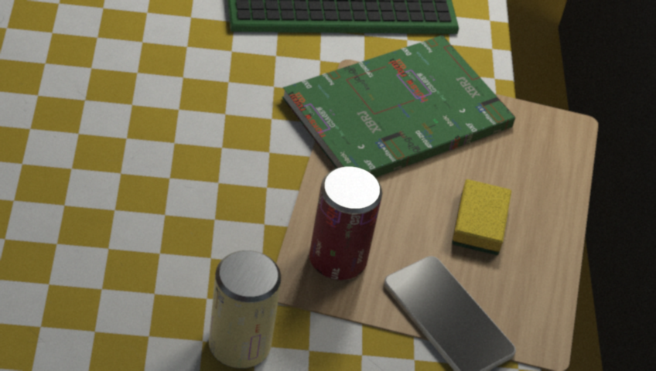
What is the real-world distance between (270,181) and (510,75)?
1.232 ft

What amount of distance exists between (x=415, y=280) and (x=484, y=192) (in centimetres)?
15.3

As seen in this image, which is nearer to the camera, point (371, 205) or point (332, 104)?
point (371, 205)

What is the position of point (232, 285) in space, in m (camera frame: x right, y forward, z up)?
(-0.094, 1.400, -0.099)

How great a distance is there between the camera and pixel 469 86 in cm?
178.5

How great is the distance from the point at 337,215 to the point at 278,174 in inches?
7.85

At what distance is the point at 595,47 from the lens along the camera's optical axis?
9.052ft

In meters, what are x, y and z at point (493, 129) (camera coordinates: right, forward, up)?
(0.205, 1.750, 0.069)

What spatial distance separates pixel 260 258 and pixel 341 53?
1.559ft

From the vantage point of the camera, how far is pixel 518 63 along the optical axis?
300.4 centimetres

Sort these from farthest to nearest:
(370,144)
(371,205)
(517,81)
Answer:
(517,81) > (370,144) > (371,205)

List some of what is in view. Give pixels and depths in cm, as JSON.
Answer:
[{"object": "book", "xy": [398, 107], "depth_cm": 174.3}, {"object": "can", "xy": [345, 222], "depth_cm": 149.6}]

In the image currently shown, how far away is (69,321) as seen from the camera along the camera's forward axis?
1.497 m

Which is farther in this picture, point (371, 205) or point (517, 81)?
point (517, 81)

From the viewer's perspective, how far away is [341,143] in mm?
1691

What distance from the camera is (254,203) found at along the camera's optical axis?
163.8 centimetres

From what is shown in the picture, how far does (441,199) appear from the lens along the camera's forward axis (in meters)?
1.673

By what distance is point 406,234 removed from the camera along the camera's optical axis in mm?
1630
